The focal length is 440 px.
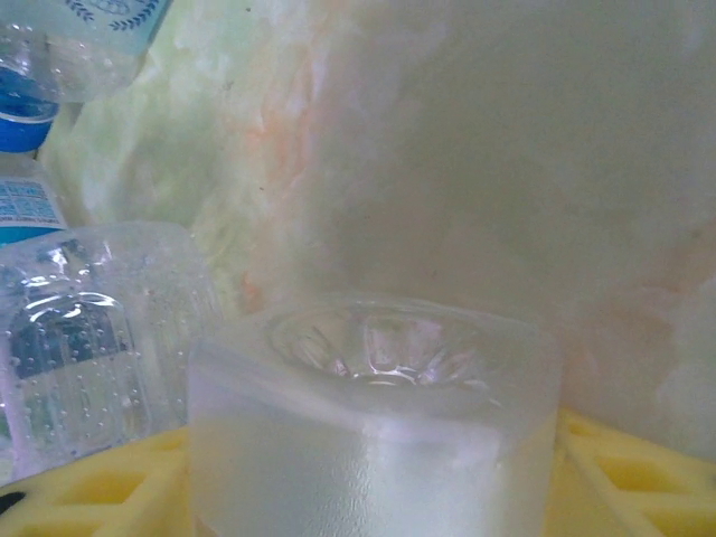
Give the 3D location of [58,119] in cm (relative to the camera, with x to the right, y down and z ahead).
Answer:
(-14.1, -7.0, 20.1)

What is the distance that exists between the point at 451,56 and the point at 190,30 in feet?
0.312

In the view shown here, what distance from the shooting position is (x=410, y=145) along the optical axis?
104 millimetres

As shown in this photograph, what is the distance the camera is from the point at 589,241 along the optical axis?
0.085 meters

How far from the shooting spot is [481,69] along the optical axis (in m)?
0.093

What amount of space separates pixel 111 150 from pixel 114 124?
0.036 feet

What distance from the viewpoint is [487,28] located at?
91 mm

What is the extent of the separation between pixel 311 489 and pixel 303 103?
98 millimetres

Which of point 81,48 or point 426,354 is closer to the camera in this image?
point 426,354

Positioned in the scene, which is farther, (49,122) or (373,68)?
(49,122)

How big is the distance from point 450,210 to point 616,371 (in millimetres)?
48

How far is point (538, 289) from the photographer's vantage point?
0.301 ft

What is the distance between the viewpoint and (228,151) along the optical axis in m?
0.140

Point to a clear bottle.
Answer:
(375,392)

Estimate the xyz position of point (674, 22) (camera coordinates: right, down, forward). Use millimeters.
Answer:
(54, -42, 74)

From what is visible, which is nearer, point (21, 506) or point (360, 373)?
point (21, 506)

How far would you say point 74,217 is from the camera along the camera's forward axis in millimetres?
198

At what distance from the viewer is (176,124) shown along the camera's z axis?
153 millimetres
